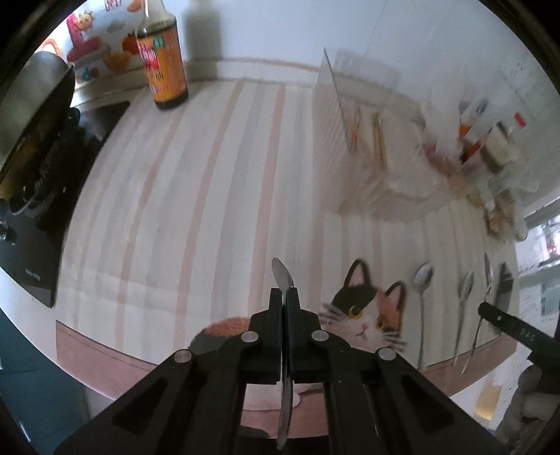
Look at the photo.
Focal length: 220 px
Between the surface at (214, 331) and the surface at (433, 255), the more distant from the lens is the surface at (433, 255).
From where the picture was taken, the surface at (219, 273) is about 9.3 in away.
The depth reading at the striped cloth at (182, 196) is 10.2 in.
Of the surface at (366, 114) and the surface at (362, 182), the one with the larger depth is the surface at (366, 114).
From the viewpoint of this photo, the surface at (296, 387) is 8.0 in away.
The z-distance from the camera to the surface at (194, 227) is 9.8 in.
